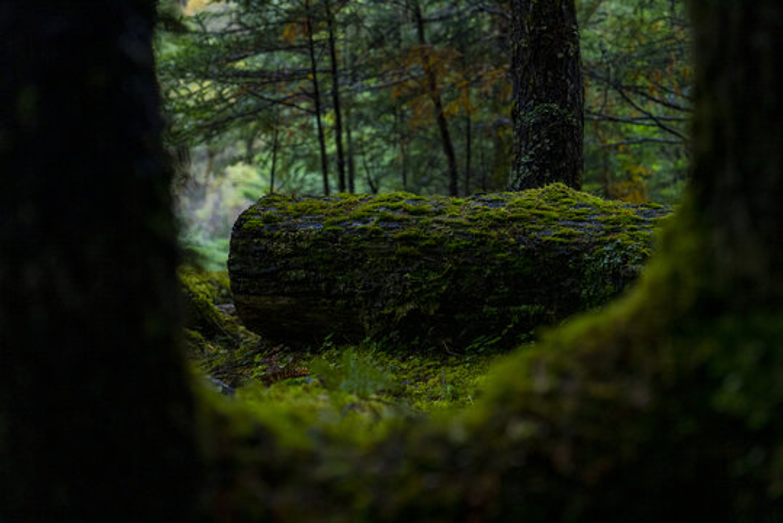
the mossy fallen log depth value (centimeters) = 235.8
distance from the mossy fallen log at (433, 263) to pixel (35, 320) (centimeters) = 159.1
distance camera to pixel (779, 130) (centimeters) = 97.4
